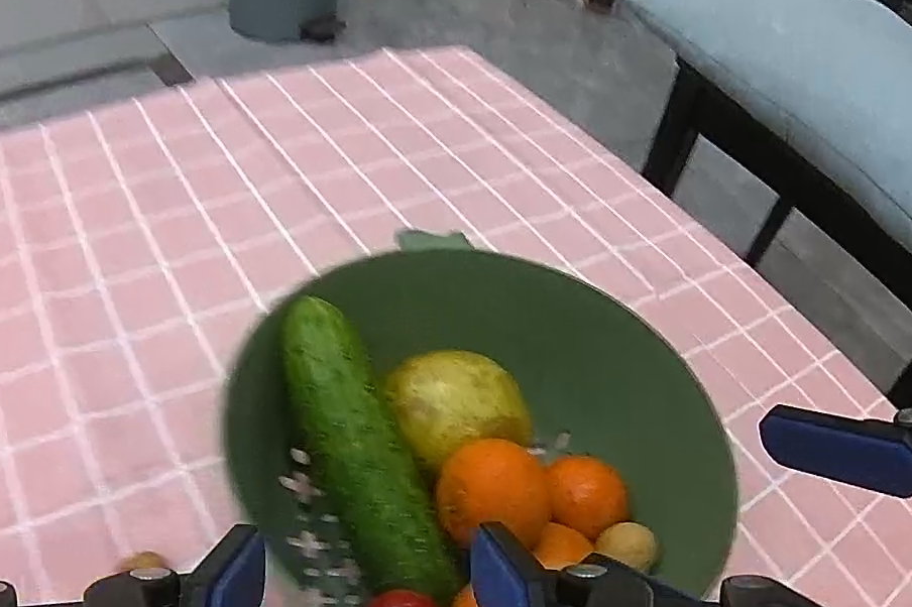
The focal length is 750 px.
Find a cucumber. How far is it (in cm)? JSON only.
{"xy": [364, 454], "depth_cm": 27.6}
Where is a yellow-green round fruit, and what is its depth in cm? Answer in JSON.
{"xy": [459, 394], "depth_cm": 30.1}
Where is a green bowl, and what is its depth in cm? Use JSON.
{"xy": [606, 334], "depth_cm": 32.5}
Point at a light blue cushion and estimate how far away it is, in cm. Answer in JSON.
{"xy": [867, 111], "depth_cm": 50.2}
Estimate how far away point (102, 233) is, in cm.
43.5
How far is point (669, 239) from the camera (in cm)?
49.7
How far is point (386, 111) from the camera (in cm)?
56.6
